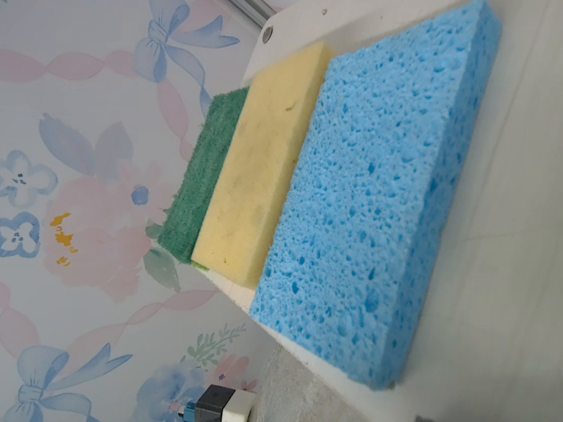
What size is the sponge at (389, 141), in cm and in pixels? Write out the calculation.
Actual span ≈ 11.8 cm
Edges: (321, 357), (428, 21)
Span in the image = √((428 − 321)² + (357 − 21)²) = 353 px
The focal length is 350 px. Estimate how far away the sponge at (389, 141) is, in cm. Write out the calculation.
Depth = focal length × actual span / span in the image = 350 × 11.8 / 353 = 11.7 cm
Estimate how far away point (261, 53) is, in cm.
28.4
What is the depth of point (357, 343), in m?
0.108
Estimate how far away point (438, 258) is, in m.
0.112
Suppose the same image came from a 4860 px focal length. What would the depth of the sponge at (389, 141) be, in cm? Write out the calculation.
Depth = focal length × actual span / span in the image = 4860 × 11.8 / 353 = 162.5 cm
